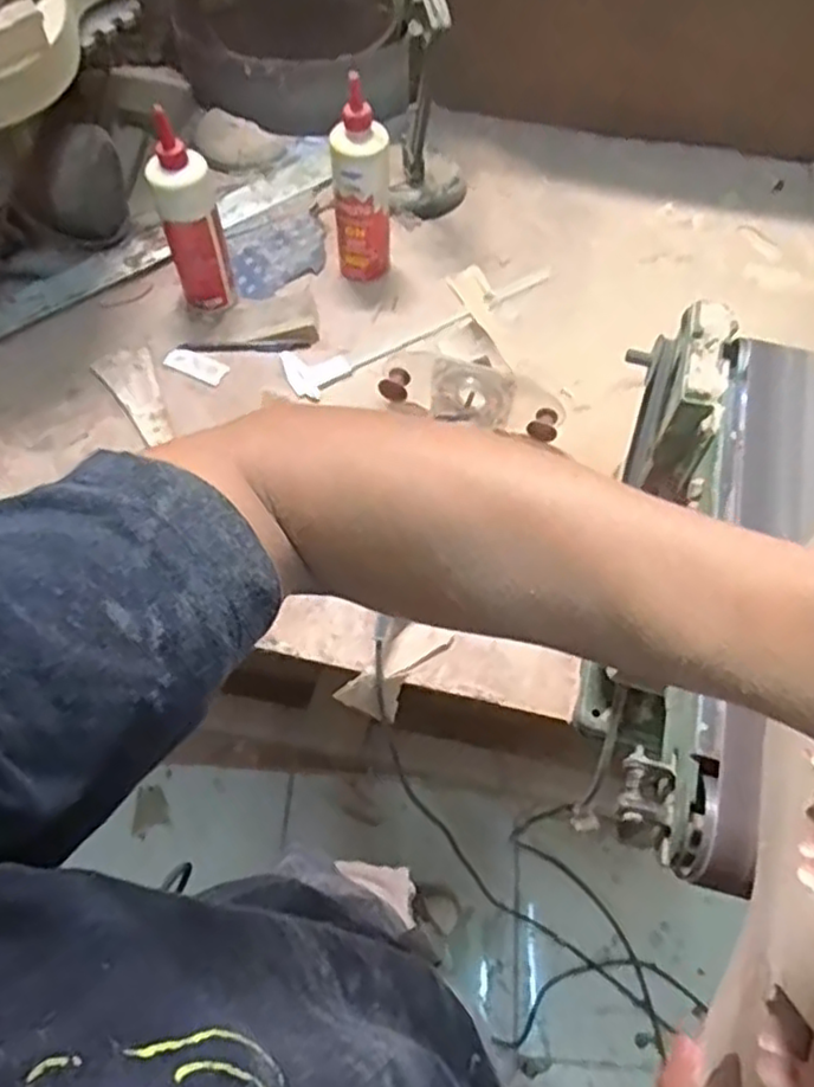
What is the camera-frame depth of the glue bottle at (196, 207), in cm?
89.3
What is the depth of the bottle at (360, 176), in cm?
92.3
